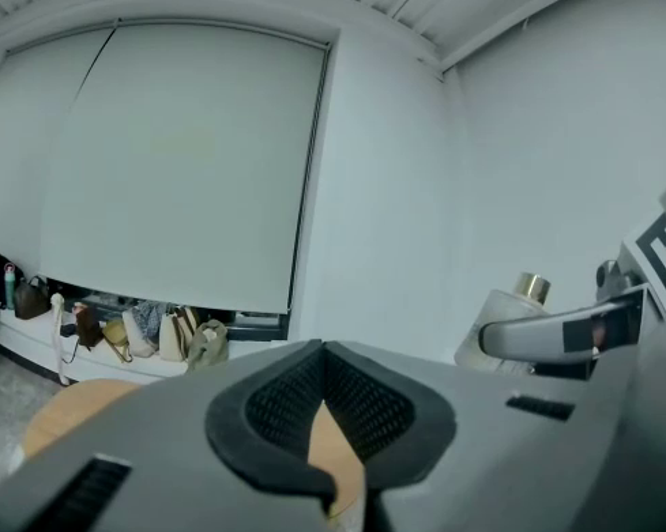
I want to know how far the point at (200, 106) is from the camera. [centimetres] Roughly 88.8 cm.
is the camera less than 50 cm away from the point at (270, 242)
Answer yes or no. No.
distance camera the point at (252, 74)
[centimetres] Roughly 96.8 cm.
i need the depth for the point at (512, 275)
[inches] Roughly 42.7 in.
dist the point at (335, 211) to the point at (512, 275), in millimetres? Roughly 1185 mm.
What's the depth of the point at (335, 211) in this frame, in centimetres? Roughly 107.8 cm.
